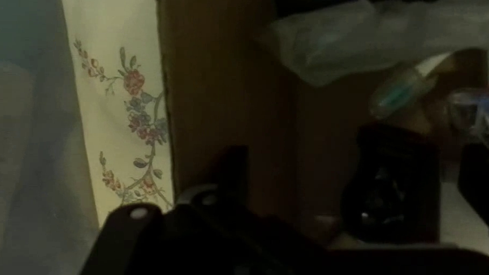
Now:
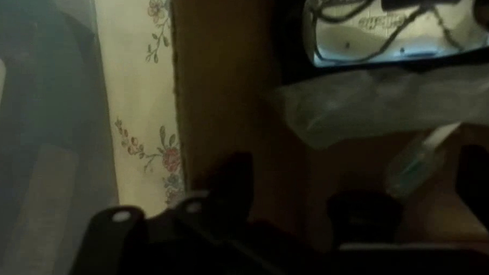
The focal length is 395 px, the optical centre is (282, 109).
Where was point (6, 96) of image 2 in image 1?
out of view
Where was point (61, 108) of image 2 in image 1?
[12, 24]
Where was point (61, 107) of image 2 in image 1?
[12, 23]
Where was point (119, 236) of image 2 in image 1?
on the gripper
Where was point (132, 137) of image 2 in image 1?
[92, 59]
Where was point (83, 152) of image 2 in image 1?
[40, 73]
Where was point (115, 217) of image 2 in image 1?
on the gripper
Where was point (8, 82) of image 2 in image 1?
out of view
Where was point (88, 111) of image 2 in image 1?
[44, 30]
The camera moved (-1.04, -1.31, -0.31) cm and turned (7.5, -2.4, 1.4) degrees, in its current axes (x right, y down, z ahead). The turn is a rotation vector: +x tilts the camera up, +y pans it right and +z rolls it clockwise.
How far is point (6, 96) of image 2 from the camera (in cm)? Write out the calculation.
Same point in image 1: out of view, so can't triangulate
Depth by eye ≈ 19.1 cm
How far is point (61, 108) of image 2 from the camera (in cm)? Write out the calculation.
Same point in image 1: (12, 24)
Lens distortion: small
Corrected for the turn = (12, 24) rotated by (-7.5, 2.4, -1.4) degrees = (39, 85)
Parallax in y = 85 - 108 = -23 px
Pixels from centre = 85 - 109 = -24 px
Depth = (focal length × move down - pixels from centre × move ahead) / parallax = (395 × (-1.31) - (-24) × (-0.31)) / (-23) = (-517.45 - 7.44) / (-23) = -524.89 / (-23) = 22.8 cm
